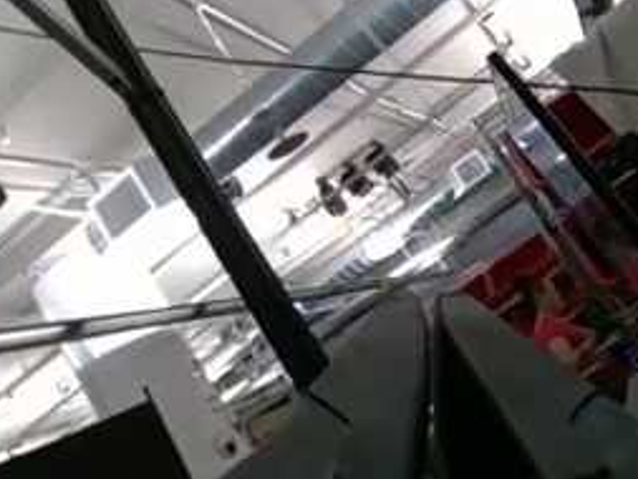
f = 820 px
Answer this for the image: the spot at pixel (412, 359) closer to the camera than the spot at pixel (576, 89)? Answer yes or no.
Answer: Yes
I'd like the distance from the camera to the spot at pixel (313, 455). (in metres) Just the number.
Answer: 0.064
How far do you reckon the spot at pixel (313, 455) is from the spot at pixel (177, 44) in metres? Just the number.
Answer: 3.847
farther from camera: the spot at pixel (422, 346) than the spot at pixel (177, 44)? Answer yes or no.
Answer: No
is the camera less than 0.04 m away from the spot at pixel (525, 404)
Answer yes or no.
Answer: No
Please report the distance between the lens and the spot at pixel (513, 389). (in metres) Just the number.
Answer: 0.075
